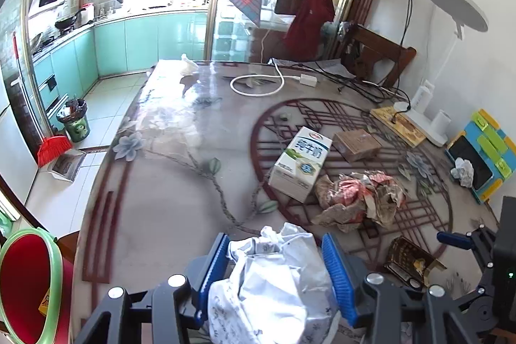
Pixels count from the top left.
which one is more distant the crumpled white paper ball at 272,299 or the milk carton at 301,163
milk carton

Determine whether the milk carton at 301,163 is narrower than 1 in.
No.

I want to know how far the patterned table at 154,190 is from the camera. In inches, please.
9.8

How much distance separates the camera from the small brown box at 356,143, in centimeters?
36.9

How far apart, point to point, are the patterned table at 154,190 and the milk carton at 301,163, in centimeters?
19.2

